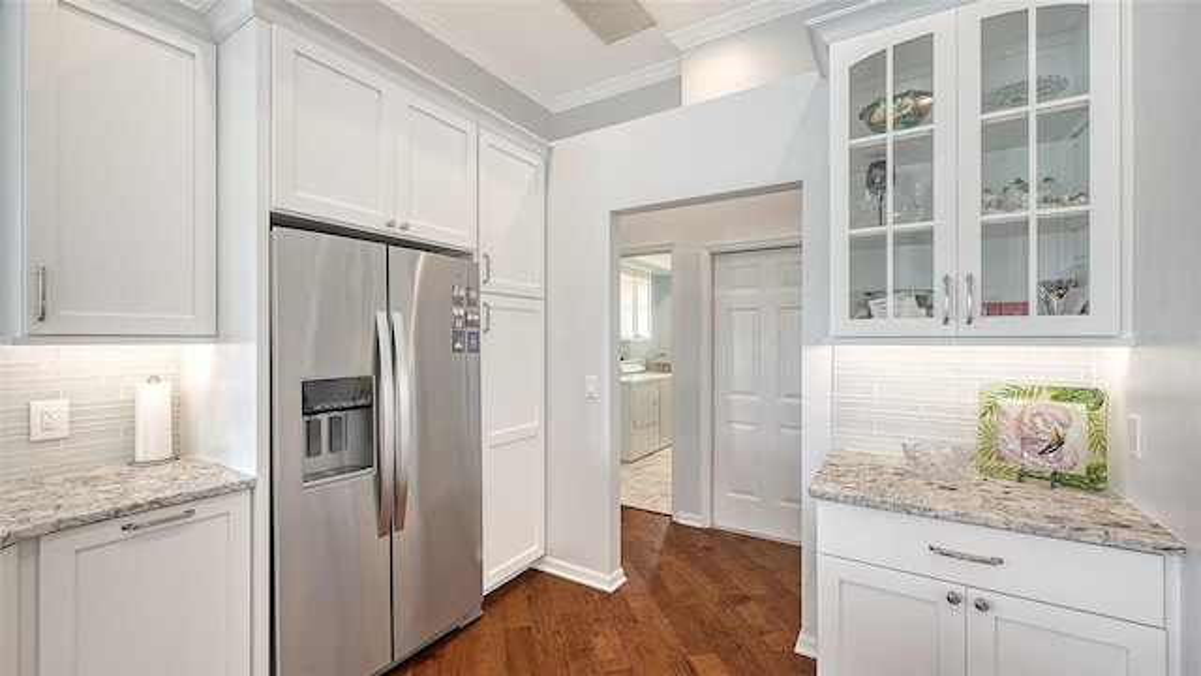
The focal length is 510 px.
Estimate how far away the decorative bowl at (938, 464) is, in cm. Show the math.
Edge pixels: (904, 459), (973, 464)
Physical size ≈ 23.4 cm
Size in the image = √((973 − 904)² + (464 − 459)²) = 69 px
Depth = focal length × physical size / size in the image = 510 × 23.4 / 69 = 173.0 cm
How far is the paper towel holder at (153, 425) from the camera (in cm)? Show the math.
Edge pixels: (150, 376), (154, 463)
Physical size ≈ 30.9 cm
Size in the image = √((154 − 150)² + (463 − 376)²) = 87 px
Depth = focal length × physical size / size in the image = 510 × 30.9 / 87 = 181.1 cm
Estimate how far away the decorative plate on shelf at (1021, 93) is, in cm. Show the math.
Edge pixels: (982, 102), (1069, 82)
Physical size ≈ 27.2 cm
Size in the image = √((1069 − 982)² + (102 − 82)²) = 89 px
Depth = focal length × physical size / size in the image = 510 × 27.2 / 89 = 155.9 cm
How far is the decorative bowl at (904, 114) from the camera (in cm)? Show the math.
Edge pixels: (857, 119), (933, 102)
Physical size ≈ 26.0 cm
Size in the image = √((933 − 857)² + (119 − 102)²) = 78 px
Depth = focal length × physical size / size in the image = 510 × 26.0 / 78 = 170.0 cm
